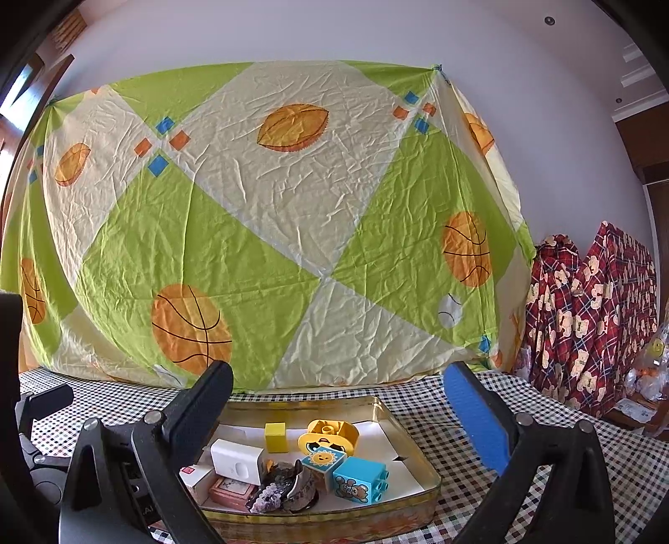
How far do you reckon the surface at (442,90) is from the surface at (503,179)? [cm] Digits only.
29.4
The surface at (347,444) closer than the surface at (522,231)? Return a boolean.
True
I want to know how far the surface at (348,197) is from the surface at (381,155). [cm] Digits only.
12.1
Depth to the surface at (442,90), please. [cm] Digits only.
49.8
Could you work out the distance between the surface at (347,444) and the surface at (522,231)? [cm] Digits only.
63.5
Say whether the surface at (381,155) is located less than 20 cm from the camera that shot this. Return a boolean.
False
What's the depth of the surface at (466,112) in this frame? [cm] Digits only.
50.5
